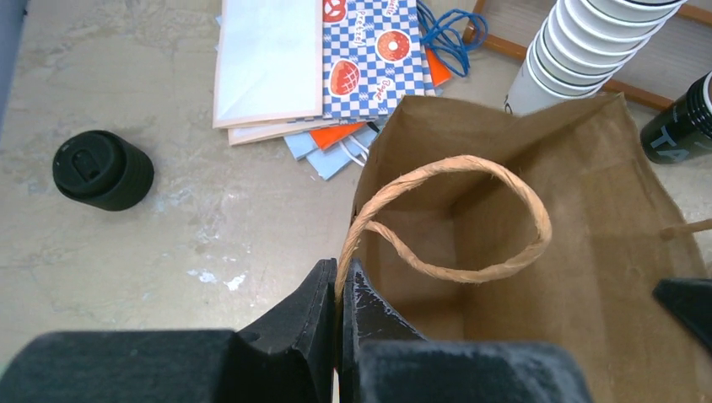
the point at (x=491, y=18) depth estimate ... 52.9cm.
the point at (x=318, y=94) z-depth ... 46.0cm.
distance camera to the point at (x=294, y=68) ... 47.5cm.
